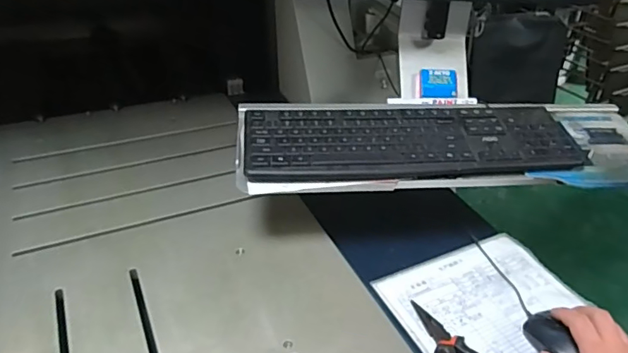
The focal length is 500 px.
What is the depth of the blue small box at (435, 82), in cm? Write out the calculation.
Opposite edges: (417, 84), (457, 84)
Actual span ≈ 6.3 cm
Span in the image = 457 - 417 = 40 px
Distance = focal length * actual span / span in the image = 500 * 6.3 / 40 = 78.8 cm
